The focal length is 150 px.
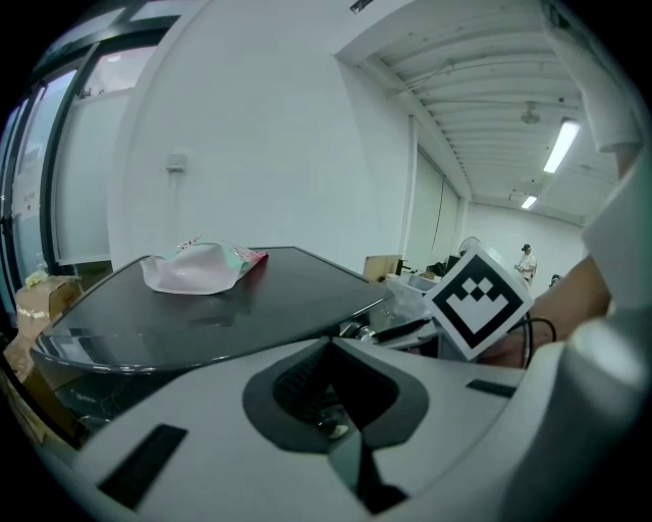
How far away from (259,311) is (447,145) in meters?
2.932

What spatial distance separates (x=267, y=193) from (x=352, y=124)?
83.3cm

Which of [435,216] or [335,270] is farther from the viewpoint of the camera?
[435,216]

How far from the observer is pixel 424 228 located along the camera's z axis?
6.890 feet

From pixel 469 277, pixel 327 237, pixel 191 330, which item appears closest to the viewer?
pixel 469 277

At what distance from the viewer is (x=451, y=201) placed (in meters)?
2.700

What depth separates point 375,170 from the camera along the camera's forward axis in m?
1.132

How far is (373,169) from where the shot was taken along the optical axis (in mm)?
1115

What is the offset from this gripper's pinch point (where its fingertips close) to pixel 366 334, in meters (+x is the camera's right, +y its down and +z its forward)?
(0.049, 0.052, 0.095)

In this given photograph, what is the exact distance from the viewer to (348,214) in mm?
1095

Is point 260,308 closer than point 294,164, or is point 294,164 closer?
point 260,308

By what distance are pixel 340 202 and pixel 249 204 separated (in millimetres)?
600

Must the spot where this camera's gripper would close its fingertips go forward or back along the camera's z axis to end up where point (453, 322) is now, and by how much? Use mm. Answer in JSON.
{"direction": "back", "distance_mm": 18}

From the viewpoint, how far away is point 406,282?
4.324 ft

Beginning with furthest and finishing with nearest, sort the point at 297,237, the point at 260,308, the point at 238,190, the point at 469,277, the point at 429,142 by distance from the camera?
the point at 429,142, the point at 297,237, the point at 238,190, the point at 260,308, the point at 469,277

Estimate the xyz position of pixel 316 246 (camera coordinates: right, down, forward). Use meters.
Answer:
(-0.069, -0.106, 1.015)

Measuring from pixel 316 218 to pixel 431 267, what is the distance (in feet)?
9.378

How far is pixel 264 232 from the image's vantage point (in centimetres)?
80.8

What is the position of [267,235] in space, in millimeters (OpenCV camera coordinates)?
(-332, -152, 820)

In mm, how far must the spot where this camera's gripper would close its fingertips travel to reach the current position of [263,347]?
76

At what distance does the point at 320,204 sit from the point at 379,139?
0.850 metres

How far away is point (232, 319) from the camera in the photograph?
0.529ft

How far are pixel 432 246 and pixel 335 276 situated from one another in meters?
2.872

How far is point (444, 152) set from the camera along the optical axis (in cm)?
171.7

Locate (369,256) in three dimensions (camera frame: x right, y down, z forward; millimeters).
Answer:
(383, -51, 1345)

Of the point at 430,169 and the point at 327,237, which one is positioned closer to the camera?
the point at 327,237

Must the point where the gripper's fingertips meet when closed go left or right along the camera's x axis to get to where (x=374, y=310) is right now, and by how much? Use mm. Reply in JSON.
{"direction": "right", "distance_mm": 67}
